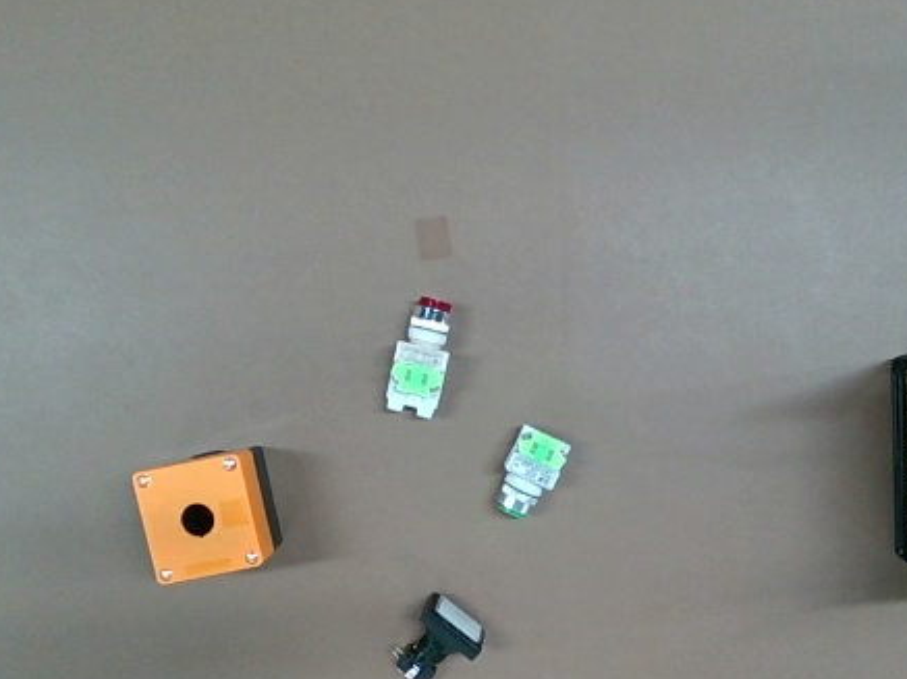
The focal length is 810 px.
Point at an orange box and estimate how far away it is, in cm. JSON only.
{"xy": [206, 505], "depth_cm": 52.9}
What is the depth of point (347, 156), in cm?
57.1
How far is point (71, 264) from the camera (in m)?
0.567
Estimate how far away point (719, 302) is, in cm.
59.8
